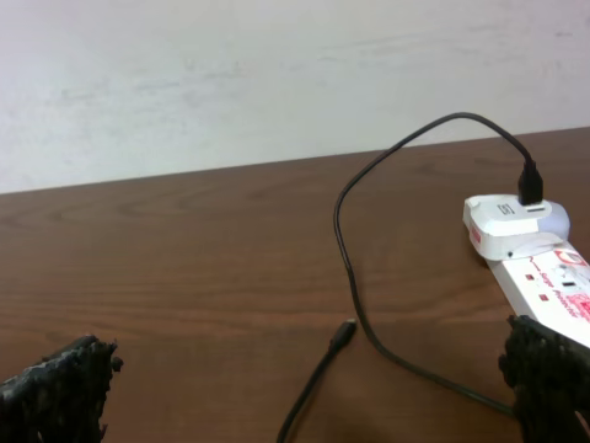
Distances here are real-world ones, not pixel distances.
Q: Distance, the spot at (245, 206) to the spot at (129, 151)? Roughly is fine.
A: About 25cm.
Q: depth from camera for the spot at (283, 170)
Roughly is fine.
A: About 59cm.
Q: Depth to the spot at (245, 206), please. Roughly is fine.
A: About 52cm.
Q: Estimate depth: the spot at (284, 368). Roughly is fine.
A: About 29cm.
